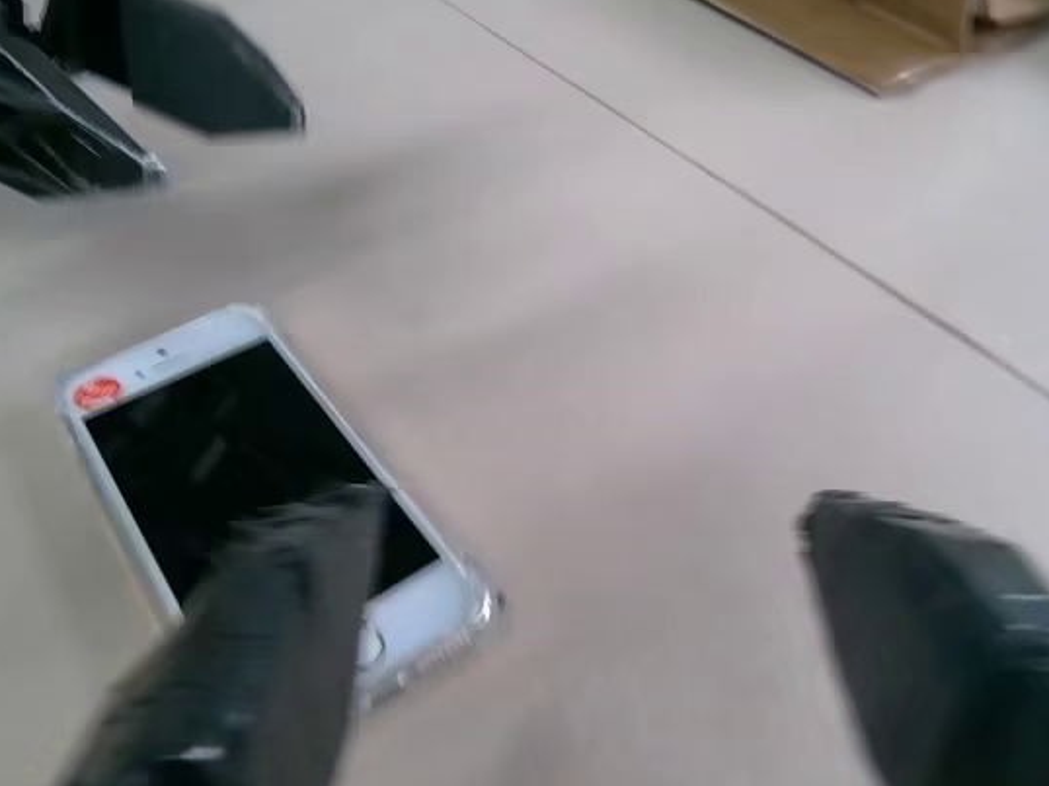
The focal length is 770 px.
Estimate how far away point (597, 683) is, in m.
0.146
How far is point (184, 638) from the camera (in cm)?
6.5
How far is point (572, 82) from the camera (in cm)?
30.3
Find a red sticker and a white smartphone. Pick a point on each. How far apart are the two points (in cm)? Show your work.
Red sticker: pixel (100, 391), depth ≈ 18.8 cm
White smartphone: pixel (192, 391), depth ≈ 19.0 cm
Difference in the image plane ≈ 2.2 cm
Depth difference = 19.0 - 18.8 = 0.2 cm
Total distance = sqrt(difference in the image plane^2 + depth difference^2) = sqrt(2.2^2 + 0.2^2) = 2.2 cm
